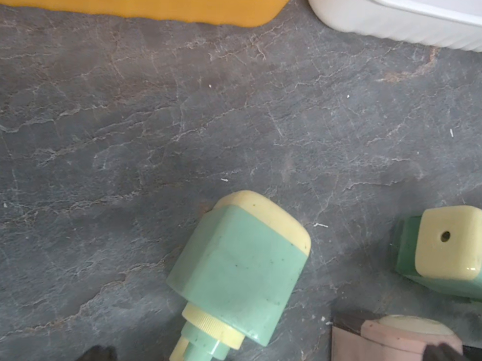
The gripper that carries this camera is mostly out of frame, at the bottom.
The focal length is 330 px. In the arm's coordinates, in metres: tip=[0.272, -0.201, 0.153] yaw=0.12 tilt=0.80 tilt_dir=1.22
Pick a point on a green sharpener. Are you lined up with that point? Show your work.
Green sharpener: pixel (242, 268)
Where the gripper would land if it went straight down: (204, 316)
Offset right in the image ≈ 0.018 m
Offset up in the image ≈ 0.021 m
Image right, in the arm's axes = (cos(yaw), sin(yaw)) = (cos(0.12), sin(0.12)) = (0.993, 0.120)
Image up, in the arm's axes = (-sin(yaw), cos(yaw)) = (-0.120, 0.993)
Move = offset right × image right + offset up × image up = 0.018 × (0.993, 0.120) + 0.021 × (-0.120, 0.993) = (0.015, 0.023) m
New position = tip + move = (0.272, -0.201) + (0.015, 0.023) = (0.287, -0.178) m
Distance to move = √(0.015² + 0.023²) = 0.027 m
Lined up (within 0.02 m)? 0.027 ≥ 0.02, so no
